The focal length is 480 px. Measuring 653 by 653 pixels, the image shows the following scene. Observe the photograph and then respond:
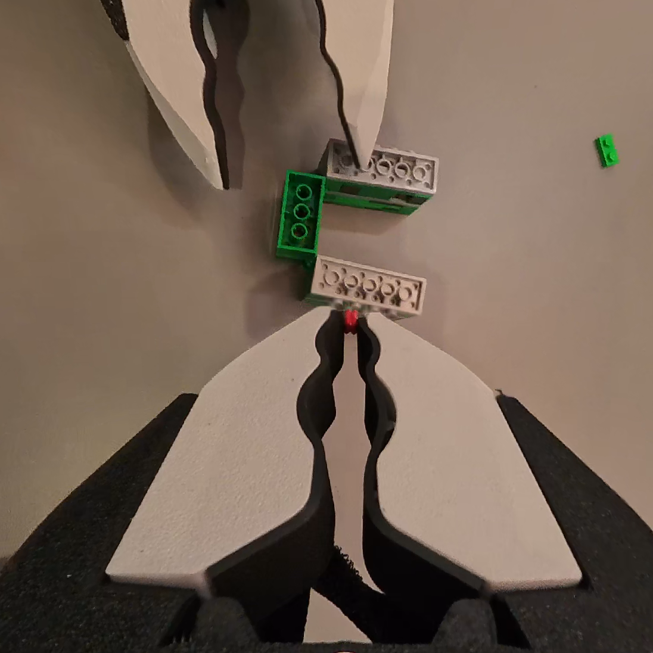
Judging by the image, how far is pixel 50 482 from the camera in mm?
206

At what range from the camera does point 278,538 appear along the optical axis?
0.066m

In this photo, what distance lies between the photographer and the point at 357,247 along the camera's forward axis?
0.235 metres

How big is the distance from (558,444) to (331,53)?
0.486ft

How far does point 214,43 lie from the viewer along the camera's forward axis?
225 mm

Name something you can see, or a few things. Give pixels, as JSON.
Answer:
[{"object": "small red pin", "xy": [350, 320]}]

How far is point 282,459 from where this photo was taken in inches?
3.14

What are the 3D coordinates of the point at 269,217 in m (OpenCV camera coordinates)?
(-0.026, -0.050, 0.229)

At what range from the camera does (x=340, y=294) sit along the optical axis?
204 mm

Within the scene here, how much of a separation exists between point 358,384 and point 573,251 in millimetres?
138

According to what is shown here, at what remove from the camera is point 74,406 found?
210 millimetres

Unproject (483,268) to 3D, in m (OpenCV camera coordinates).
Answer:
(0.082, -0.029, 0.246)

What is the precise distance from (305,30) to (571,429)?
0.793 ft

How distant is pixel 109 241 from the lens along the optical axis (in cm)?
21.7
